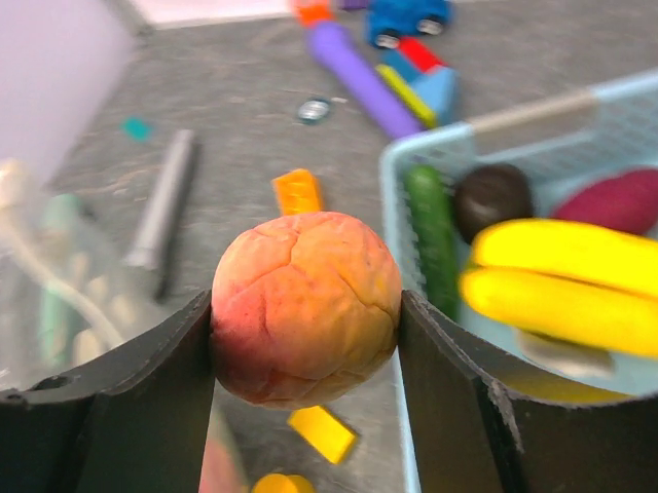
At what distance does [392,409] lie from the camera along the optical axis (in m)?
0.337

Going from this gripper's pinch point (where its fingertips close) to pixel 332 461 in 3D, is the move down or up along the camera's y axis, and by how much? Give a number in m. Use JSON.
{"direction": "down", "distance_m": 0.140}

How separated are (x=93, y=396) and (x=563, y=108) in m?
0.334

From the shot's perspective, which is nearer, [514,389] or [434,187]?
[514,389]

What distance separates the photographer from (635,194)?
0.292 meters

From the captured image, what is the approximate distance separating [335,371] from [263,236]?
4.2cm

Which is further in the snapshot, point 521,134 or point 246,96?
point 246,96

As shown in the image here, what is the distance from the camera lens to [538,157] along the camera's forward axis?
34.6 centimetres

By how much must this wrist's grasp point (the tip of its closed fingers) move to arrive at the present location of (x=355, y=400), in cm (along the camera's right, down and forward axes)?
(2.7, 10.4, 20.1)

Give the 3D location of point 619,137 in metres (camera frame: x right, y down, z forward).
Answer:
(0.210, -0.079, 0.327)

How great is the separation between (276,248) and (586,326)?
0.221 metres

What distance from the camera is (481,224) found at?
12.82 inches

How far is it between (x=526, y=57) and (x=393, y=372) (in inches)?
12.96

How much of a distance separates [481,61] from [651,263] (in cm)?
28.0

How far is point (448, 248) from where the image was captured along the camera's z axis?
34.0 centimetres

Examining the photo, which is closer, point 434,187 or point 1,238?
point 1,238

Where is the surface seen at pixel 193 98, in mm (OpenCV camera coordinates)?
(-194, -213, 629)

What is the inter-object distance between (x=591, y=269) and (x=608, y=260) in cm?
1.0

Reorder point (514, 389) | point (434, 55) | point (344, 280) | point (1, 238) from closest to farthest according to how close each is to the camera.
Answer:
point (514, 389), point (344, 280), point (1, 238), point (434, 55)

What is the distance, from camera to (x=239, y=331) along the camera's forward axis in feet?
0.377

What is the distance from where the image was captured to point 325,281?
0.385 feet

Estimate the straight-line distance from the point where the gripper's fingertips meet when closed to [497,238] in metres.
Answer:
0.191

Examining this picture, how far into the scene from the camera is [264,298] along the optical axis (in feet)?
0.379

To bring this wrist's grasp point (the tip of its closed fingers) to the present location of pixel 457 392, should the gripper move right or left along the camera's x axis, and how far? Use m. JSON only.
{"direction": "right", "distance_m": 0.030}

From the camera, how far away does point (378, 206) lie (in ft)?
1.391

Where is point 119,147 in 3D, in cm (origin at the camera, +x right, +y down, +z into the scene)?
(-31.2, -14.8, 64.9)

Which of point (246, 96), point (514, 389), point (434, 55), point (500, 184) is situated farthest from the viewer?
point (246, 96)
